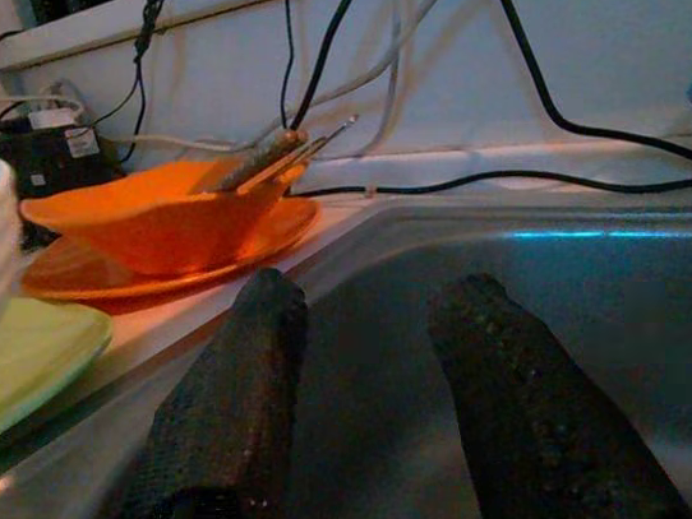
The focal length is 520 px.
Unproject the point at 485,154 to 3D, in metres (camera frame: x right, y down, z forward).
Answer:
(0.119, -0.089, 0.439)

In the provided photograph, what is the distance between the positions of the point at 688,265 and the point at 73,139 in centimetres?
63.3

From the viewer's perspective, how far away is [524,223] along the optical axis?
36.0 cm

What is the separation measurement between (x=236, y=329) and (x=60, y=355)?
18.9 cm

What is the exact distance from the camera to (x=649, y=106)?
37.6 centimetres

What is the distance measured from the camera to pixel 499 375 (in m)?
0.074

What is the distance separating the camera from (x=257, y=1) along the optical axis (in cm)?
48.3

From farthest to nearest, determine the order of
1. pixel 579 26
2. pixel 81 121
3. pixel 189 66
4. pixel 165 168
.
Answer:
pixel 81 121
pixel 189 66
pixel 165 168
pixel 579 26

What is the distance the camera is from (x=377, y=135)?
1.585 feet

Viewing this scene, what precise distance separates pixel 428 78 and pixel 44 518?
0.401 m

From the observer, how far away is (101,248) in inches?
12.48

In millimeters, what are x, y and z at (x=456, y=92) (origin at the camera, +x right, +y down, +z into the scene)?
(93, -141, 434)

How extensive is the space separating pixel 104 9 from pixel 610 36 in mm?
525

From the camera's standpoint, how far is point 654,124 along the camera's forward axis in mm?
379

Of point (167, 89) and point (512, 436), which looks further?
point (167, 89)

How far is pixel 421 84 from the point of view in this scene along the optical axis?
44.3 centimetres

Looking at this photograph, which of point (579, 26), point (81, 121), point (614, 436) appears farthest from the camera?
point (81, 121)

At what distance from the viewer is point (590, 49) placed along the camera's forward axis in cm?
37.7

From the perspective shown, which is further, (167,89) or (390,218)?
(167,89)

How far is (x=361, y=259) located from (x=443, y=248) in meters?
0.060

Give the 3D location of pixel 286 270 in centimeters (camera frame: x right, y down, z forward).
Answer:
(-4.0, 0.8, 34.0)

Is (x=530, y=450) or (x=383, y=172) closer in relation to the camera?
(x=530, y=450)

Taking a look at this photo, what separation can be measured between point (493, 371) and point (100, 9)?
66.2 cm
